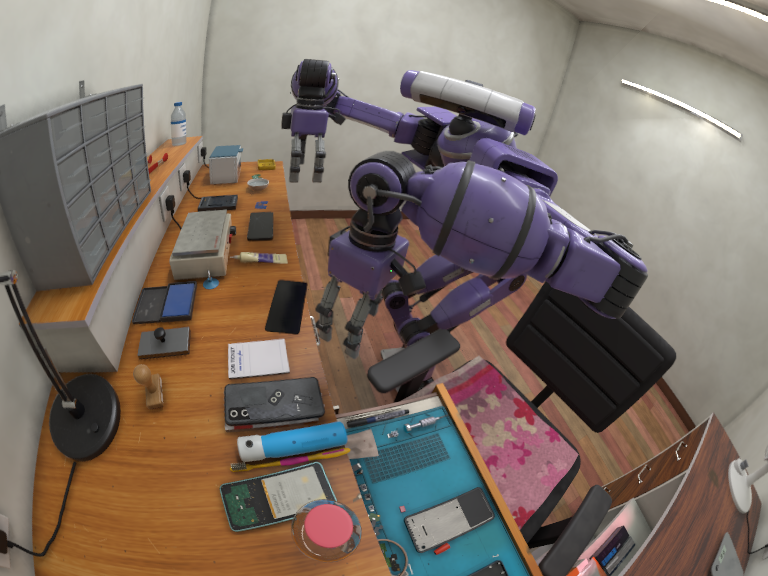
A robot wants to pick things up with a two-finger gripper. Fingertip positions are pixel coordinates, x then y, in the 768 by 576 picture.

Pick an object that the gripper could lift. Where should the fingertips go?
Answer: [[129, 381], [165, 382]]

